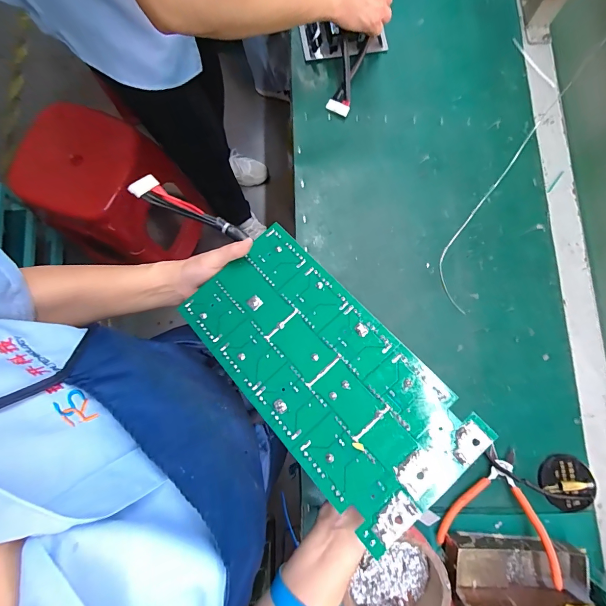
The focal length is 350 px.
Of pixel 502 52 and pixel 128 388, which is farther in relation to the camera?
pixel 502 52

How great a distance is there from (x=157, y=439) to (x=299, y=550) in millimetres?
202

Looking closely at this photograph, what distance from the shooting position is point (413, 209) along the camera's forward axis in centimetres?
52.8

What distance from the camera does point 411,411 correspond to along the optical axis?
300 mm

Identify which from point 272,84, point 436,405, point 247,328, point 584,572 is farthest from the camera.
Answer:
point 272,84

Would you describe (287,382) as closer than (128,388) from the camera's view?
No

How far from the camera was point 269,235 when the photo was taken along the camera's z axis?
1.214ft

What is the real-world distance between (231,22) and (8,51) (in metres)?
1.45

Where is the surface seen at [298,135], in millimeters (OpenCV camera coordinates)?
(-7, -270, 556)

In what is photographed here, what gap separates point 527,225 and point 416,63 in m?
0.33

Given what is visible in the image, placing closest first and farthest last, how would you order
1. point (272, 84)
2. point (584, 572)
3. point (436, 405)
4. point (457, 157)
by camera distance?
point (436, 405)
point (584, 572)
point (457, 157)
point (272, 84)

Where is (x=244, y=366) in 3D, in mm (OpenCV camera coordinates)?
(-56, 61, 334)

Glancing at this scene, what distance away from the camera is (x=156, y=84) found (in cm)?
63.7

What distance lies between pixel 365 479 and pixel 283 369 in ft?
0.38

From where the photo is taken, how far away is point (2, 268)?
0.31 metres

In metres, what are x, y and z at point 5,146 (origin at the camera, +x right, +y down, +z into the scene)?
(-1.087, -0.570, 1.261)

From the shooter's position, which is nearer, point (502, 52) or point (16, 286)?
point (16, 286)

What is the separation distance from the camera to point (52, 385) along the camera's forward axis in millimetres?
209

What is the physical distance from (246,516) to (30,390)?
165mm

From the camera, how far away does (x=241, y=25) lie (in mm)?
388

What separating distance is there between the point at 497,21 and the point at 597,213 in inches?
14.46

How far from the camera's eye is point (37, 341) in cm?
24.0

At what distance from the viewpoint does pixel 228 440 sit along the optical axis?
289mm
